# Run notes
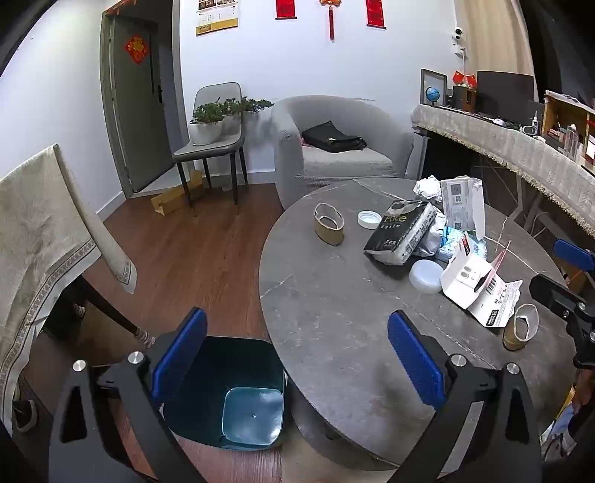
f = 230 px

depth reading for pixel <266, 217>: 131.6 centimetres
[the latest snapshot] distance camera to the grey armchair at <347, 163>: 102.1 centimetres
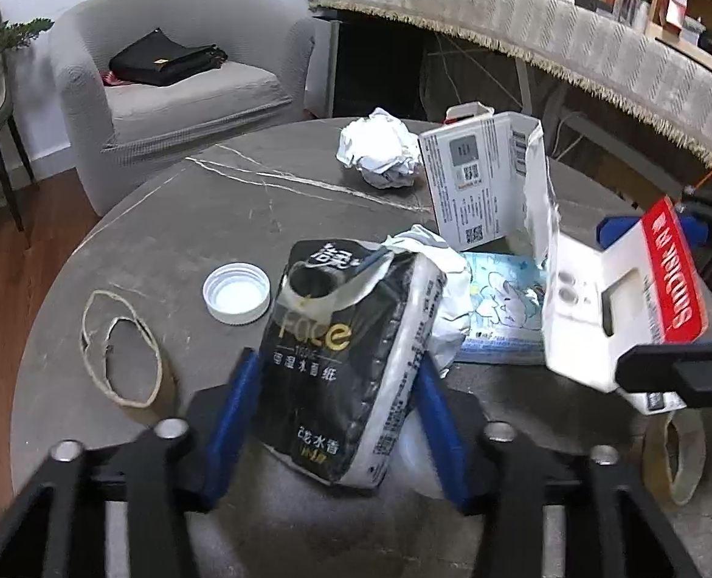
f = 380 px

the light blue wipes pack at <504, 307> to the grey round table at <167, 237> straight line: 18.1 centimetres
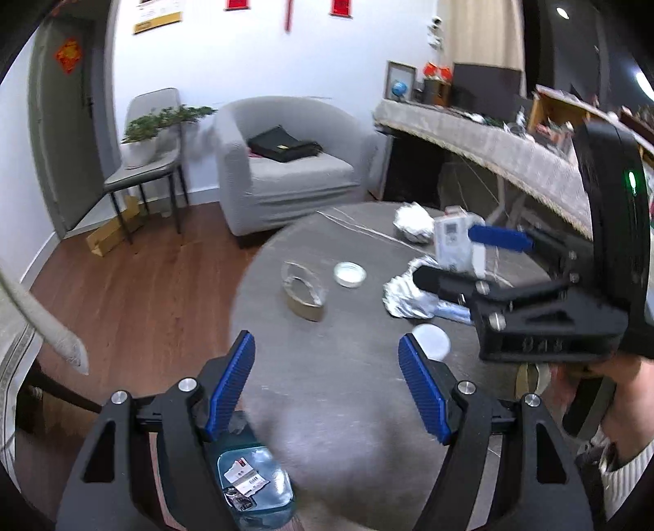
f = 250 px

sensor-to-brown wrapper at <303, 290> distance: 25.7 centimetres
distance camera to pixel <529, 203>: 86.0 centimetres
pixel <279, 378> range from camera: 18.2 centimetres
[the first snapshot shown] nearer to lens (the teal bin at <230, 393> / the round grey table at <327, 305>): The round grey table
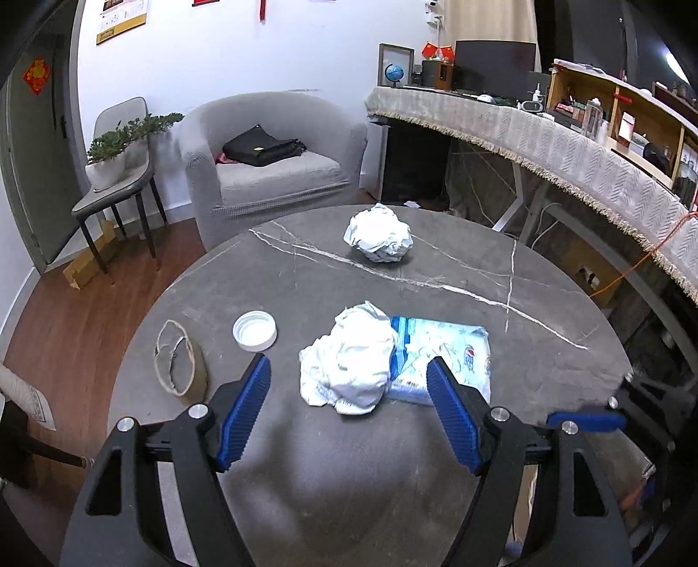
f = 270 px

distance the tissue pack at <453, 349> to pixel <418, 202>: 158.3 centimetres
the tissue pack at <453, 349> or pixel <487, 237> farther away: Pixel <487, 237>
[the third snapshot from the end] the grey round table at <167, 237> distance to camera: 19.1 centimetres
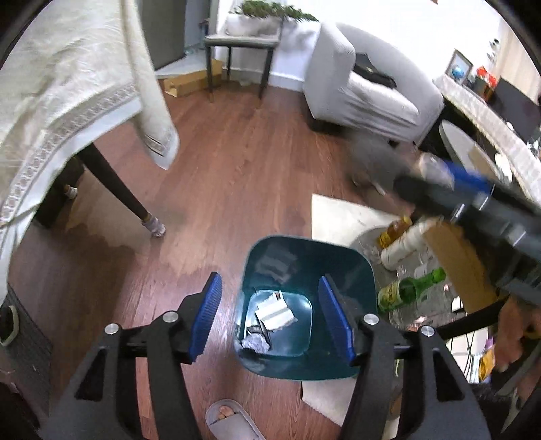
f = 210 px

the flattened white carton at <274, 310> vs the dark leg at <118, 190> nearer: The dark leg
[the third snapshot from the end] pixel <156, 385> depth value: 59.9 centimetres
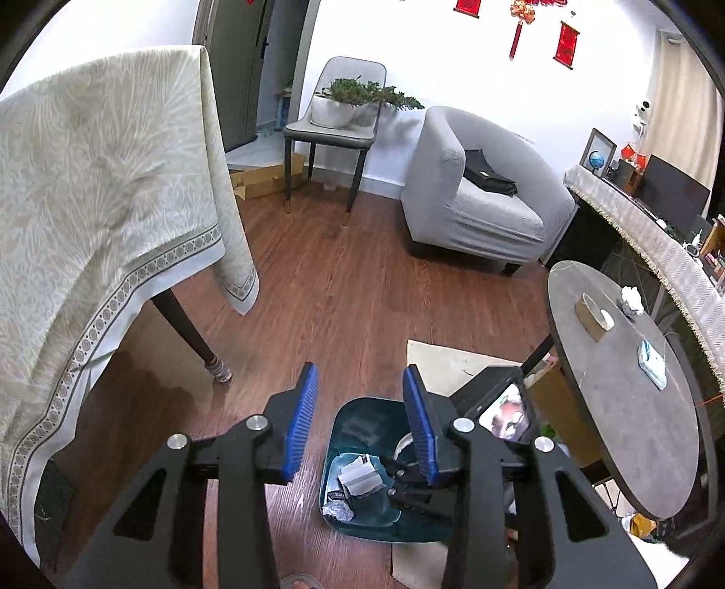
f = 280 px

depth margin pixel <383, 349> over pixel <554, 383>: 50.4 centimetres
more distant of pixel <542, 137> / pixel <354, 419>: Pixel <542, 137>
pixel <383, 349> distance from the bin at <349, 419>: 40.0 centimetres
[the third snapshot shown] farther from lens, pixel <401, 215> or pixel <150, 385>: Pixel <150, 385>
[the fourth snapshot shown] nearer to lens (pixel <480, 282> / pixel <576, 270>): Pixel <480, 282>
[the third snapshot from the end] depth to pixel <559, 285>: 24.3 centimetres
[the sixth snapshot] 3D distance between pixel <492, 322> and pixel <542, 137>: 121.4 centimetres
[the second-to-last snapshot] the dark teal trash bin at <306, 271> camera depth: 45.3 centimetres
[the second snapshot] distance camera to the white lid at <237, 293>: 16.2 centimetres
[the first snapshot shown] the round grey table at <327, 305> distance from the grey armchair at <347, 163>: 96.7 centimetres
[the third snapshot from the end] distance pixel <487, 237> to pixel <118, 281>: 145.7 centimetres
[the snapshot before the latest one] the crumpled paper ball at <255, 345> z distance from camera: 41.6 centimetres
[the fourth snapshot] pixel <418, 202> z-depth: 158.3 centimetres
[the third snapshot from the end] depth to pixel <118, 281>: 95.8 centimetres
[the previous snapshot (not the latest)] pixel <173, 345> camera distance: 6.1 centimetres
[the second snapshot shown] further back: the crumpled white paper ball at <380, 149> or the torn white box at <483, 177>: The crumpled white paper ball
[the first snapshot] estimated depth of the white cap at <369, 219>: 28.3 centimetres
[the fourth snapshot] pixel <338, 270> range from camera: 24.3 centimetres
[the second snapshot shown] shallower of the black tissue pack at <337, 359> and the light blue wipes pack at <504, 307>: The black tissue pack
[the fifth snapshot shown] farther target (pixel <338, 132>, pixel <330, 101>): Pixel <338, 132>
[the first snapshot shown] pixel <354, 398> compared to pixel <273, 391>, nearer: Pixel <354, 398>
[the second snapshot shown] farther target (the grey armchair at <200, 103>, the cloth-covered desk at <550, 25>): The grey armchair
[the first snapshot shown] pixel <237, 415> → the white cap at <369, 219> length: 60.1 centimetres
